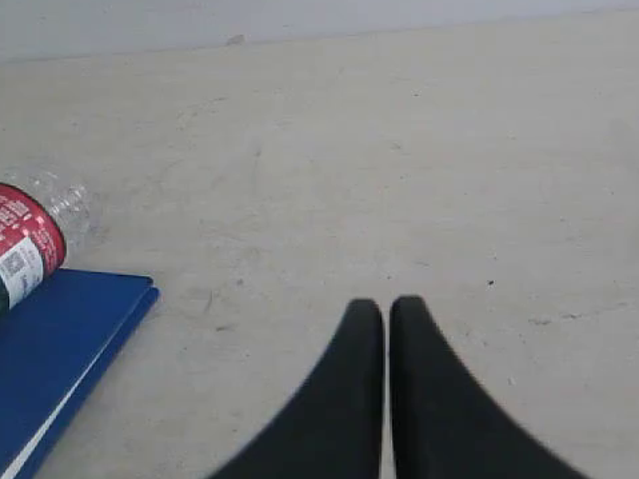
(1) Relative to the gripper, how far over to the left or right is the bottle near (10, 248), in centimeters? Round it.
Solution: Left: 20 cm.
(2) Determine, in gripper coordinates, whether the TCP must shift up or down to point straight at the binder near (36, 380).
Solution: Down.
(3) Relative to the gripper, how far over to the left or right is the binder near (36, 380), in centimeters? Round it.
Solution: Left: 17 cm.
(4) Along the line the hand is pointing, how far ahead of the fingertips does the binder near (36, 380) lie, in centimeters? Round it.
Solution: 17 cm.
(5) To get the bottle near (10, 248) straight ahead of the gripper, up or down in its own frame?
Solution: Down.
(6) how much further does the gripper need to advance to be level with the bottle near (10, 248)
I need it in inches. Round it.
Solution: 9 in.
